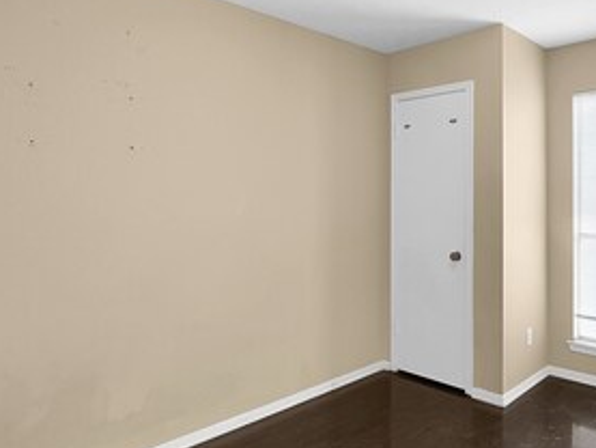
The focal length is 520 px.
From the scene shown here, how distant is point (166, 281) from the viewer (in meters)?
3.03

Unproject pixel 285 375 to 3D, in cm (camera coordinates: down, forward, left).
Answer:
(97, 355, 3)

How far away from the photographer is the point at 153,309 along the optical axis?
299 cm

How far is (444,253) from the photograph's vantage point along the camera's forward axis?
3.66 metres

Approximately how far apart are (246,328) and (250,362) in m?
0.22

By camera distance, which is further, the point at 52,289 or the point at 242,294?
the point at 242,294

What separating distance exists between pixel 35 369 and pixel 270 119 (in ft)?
5.90

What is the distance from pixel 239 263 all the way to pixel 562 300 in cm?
236

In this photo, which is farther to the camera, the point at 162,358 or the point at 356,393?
the point at 356,393

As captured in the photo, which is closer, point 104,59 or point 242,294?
point 104,59

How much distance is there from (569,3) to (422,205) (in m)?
1.69

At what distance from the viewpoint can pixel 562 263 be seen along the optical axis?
3.64 m

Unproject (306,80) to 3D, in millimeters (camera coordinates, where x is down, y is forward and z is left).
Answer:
(-987, 3578, -96)

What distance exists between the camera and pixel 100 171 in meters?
2.78

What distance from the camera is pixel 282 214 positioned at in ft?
11.5

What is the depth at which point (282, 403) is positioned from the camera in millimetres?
3542

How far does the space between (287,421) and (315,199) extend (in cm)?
143

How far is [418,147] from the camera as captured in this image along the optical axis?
382 centimetres

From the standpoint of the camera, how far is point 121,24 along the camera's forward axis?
9.18ft

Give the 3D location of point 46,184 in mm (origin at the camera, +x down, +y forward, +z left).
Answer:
(-194, 2632, 1085)

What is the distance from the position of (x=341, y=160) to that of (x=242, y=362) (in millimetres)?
1519
